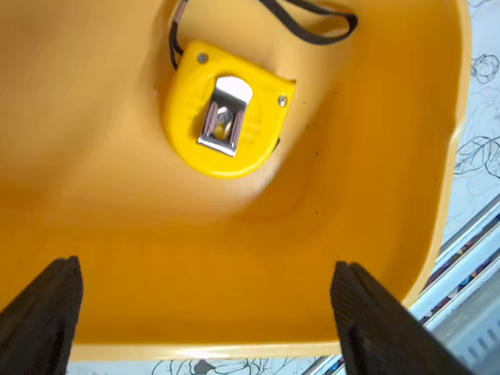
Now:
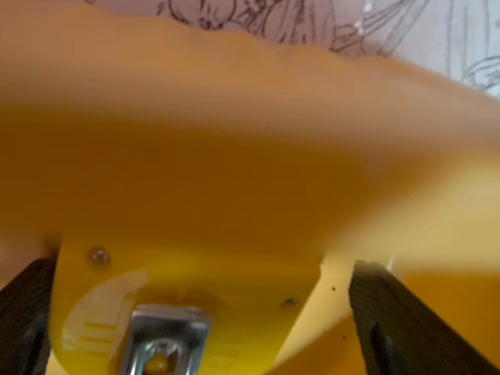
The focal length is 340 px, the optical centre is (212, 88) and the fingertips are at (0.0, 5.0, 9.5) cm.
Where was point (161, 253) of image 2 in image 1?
[229, 61]
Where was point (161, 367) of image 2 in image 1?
[222, 131]
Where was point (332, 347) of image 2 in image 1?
[309, 160]
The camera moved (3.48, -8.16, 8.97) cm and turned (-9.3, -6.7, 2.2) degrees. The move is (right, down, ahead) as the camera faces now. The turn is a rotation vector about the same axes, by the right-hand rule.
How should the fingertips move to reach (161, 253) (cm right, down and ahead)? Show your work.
Match in image 1: (229, 61)
Lens distortion: small
With the camera's turn undone = (229, 61) rotated by (9.3, 6.7, -2.2) degrees = (268, 2)
Shift in y = 2 - 253 = -251 px
Pixels from centre = 2 - 88 = -86 px
Depth = (focal length * move down - pixels from centre * move ahead) / shift = (340 * (-8.16) - (-86) * 8.97) / (-251) = (-2774.4 - (-771.42)) / (-251) = -2002.98 / (-251) = 8.0 cm
Right of the camera ≈ -1.2 cm
Down from the camera ≈ 3.6 cm
From the fingertips = (right, down, depth) - fingertips = (-1.2, 3.6, 8.0) - (0.0, 5.0, 9.5) = (-1.2, -1.4, -1.5) cm
Between the fingers? no
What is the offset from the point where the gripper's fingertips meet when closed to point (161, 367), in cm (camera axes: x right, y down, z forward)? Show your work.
Match in image 1: (222, 131)
Lens distortion: small
With the camera's turn undone = (222, 131) rotated by (9.3, 6.7, -2.2) degrees = (263, 75)
Shift in y = 75 - 367 = -292 px
Pixels from centre = 75 - 88 = -13 px
Depth = (focal length * move down - pixels from centre * move ahead) / shift = (340 * (-8.16) - (-13) * 8.97) / (-292) = (-2774.4 - (-116.61)) / (-292) = -2657.79 / (-292) = 9.1 cm
Right of the camera ≈ -1.4 cm
Down from the camera ≈ 7.0 cm
From the fingertips = (right, down, depth) - fingertips = (-1.4, 7.0, 9.1) - (0.0, 5.0, 9.5) = (-1.4, 2.0, -0.4) cm
Between the fingers? maybe
